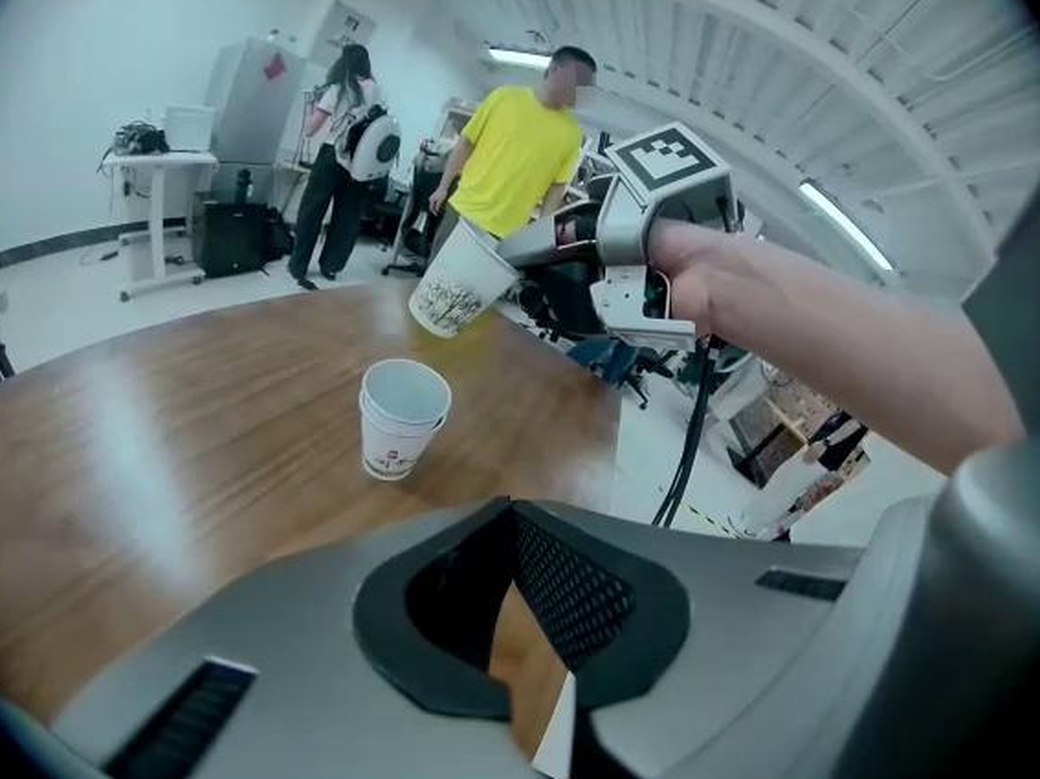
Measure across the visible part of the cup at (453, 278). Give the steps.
Physical span: about 5.8 cm
Edge pixels: (432, 264), (490, 303)
Span in the image = sqrt((490 - 432)^2 + (303 - 264)^2) = 70 px
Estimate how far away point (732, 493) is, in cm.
191.6
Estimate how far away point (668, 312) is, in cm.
16.4
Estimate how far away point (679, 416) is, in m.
2.706
